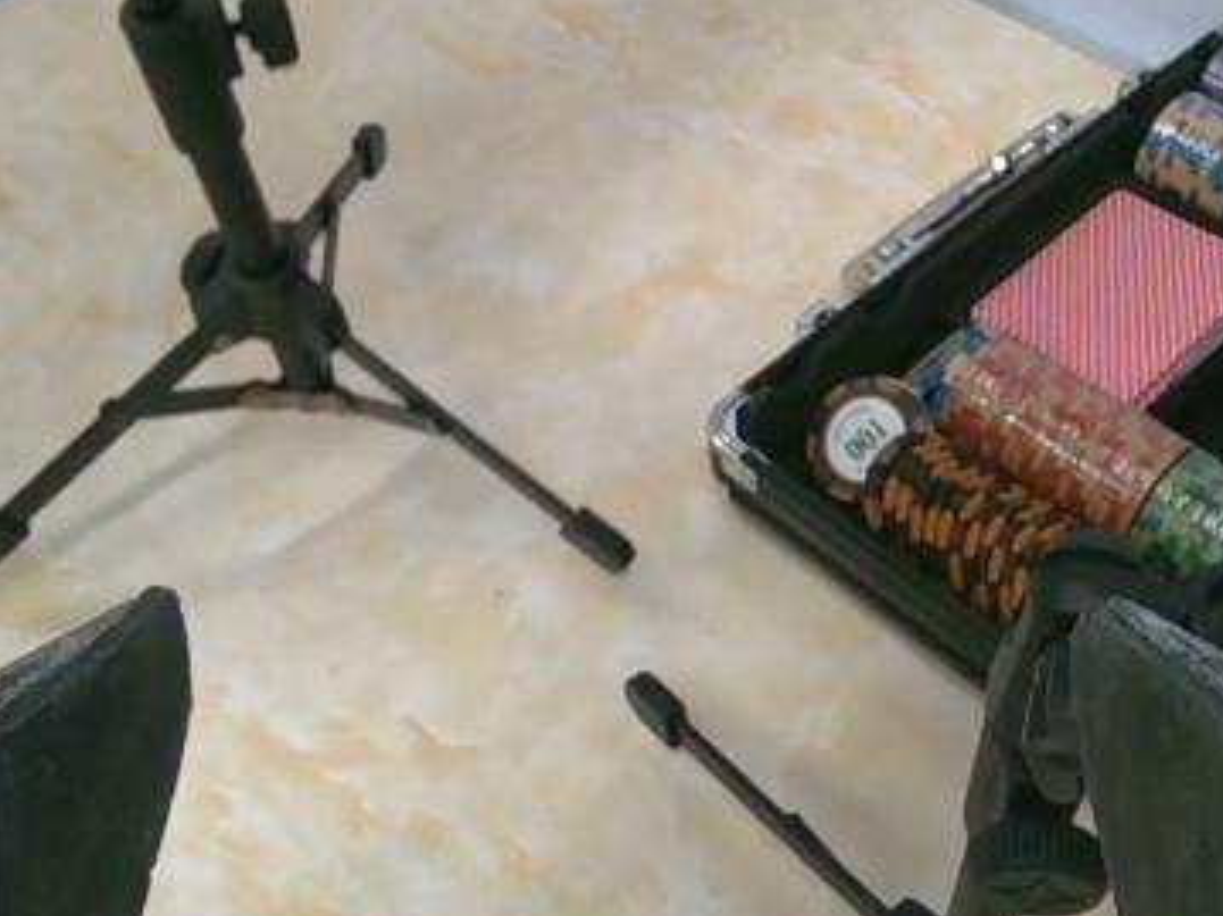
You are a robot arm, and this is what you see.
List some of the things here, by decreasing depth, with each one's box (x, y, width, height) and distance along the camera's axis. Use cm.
1. poker chip stack: [937, 334, 255, 197]; 42.1 cm
2. poker chip stack: [862, 426, 218, 197]; 41.2 cm

